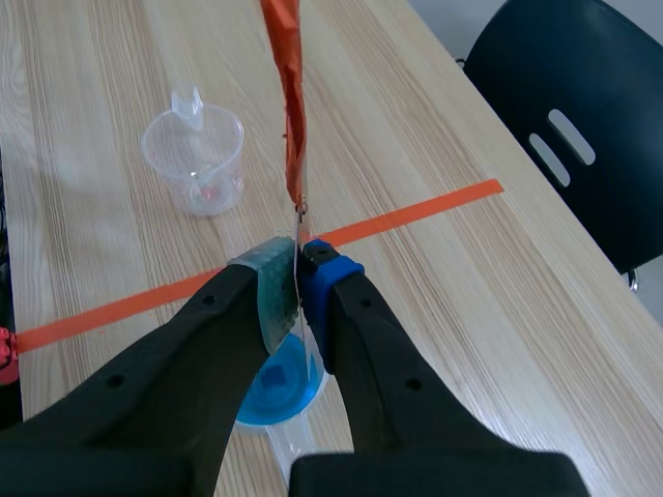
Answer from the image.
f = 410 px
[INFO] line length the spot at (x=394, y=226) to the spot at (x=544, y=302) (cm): 18
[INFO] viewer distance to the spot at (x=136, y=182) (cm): 47
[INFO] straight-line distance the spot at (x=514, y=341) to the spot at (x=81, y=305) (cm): 43
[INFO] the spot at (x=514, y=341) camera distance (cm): 41
